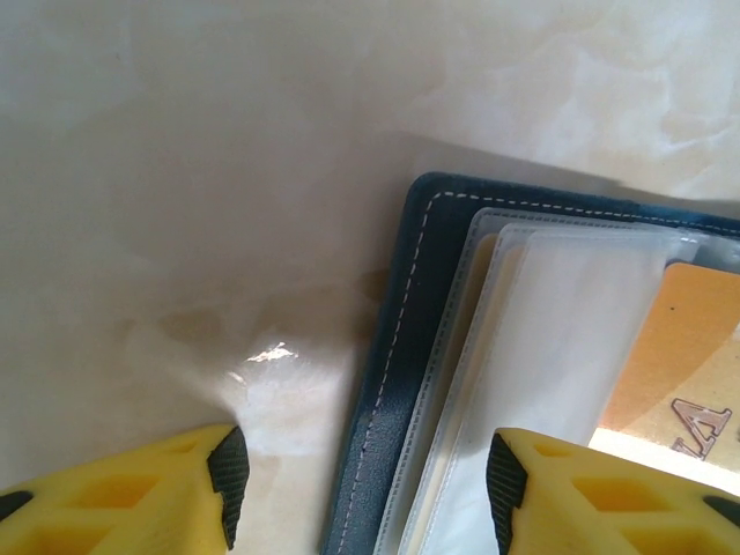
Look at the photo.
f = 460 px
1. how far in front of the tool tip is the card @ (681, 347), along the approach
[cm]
2.5 cm
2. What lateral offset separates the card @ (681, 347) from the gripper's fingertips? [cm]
7.8 cm to the right
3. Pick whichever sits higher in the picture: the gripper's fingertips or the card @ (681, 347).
the card @ (681, 347)
